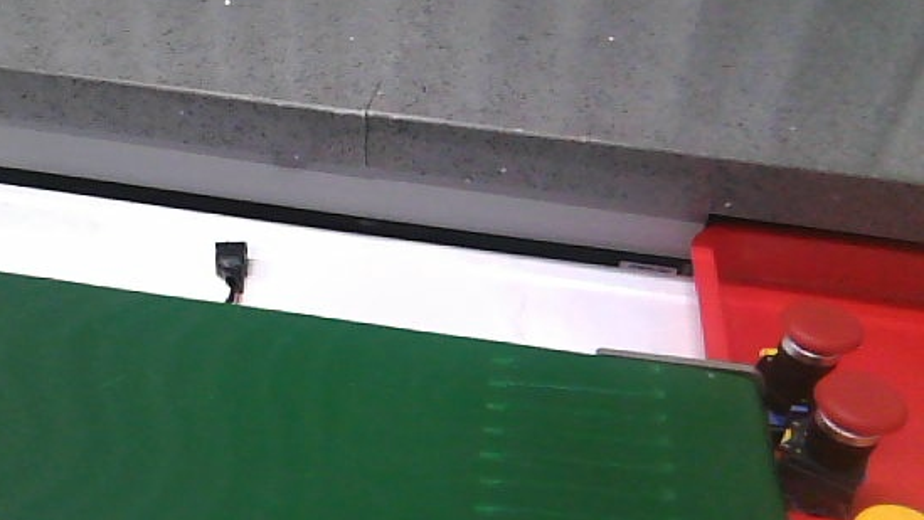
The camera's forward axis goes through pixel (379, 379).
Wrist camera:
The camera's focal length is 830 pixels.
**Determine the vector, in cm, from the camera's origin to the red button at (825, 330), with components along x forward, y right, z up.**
40.5, 21.6, 2.4

